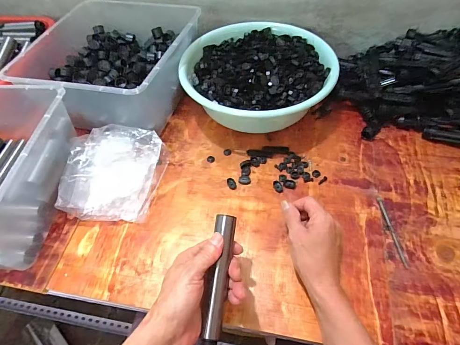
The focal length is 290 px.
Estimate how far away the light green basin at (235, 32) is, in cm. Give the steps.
Opposite edges: (178, 75), (339, 75)
Physical size across the line of sight ≈ 33.9 cm
Size in pixels = 339 - 178 = 161 px
Depth = focal length * physical size / size in pixels = 290 * 33.9 / 161 = 61.1 cm
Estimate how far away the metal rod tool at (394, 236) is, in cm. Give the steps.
Opposite edges: (377, 197), (407, 268)
Physical size across the line of sight ≈ 11.9 cm
Size in pixels = sqrt((407 - 377)^2 + (268 - 197)^2) = 77 px
Depth = focal length * physical size / size in pixels = 290 * 11.9 / 77 = 44.8 cm
